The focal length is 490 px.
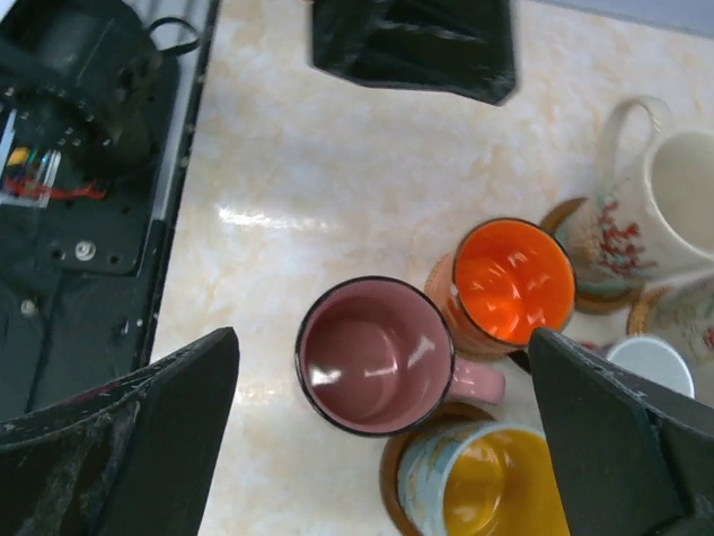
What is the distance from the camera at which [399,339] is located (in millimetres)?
363

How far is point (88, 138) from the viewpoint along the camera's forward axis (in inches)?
11.84

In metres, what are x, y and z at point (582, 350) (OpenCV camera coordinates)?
(0.055, 0.020, 0.115)

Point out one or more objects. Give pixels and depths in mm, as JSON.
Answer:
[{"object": "pink cup", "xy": [376, 356], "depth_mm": 379}, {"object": "yellow-lined cup", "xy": [488, 488], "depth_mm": 321}]

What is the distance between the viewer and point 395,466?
1.166 feet

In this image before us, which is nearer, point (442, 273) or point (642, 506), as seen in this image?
point (642, 506)

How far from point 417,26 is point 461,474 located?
0.281 meters

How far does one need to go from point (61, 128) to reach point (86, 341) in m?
0.155

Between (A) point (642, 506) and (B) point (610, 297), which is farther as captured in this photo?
(B) point (610, 297)

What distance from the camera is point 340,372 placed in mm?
374

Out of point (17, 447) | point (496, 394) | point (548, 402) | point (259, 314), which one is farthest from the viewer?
point (259, 314)

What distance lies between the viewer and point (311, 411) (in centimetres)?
37.0

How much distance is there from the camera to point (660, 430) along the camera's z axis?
0.244ft

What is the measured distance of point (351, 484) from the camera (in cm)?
35.8

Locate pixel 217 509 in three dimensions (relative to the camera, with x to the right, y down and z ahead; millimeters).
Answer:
(-97, 168, 346)

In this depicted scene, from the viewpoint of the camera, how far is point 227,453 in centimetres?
35.6

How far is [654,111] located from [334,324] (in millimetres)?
275

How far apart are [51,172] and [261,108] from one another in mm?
170
